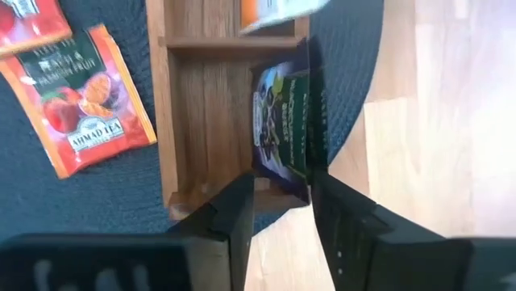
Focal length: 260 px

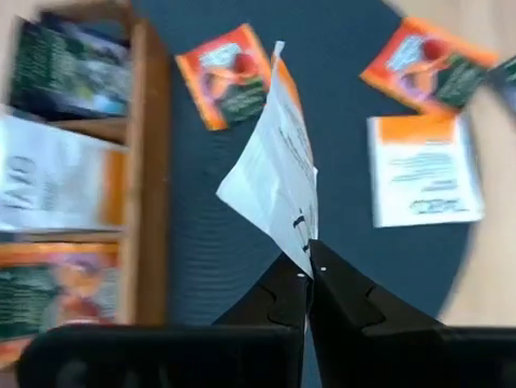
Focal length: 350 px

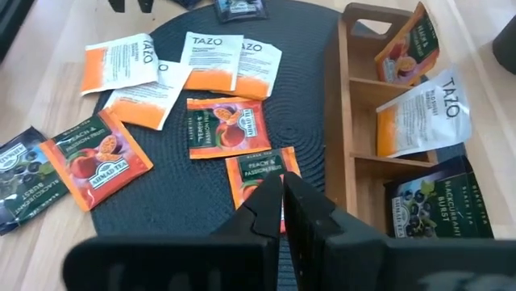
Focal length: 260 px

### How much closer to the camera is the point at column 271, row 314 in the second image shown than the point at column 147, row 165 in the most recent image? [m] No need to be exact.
0.17 m

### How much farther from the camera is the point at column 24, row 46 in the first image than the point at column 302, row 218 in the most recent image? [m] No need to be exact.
0.07 m

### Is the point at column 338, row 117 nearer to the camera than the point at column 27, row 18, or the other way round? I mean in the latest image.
The point at column 338, row 117

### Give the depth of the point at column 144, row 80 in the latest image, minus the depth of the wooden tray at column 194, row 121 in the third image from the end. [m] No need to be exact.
0.10 m

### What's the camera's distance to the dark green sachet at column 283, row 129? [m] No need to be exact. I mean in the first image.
0.12 m

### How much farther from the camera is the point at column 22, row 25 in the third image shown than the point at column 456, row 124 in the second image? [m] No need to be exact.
0.05 m

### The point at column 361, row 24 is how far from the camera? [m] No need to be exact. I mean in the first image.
0.19 m

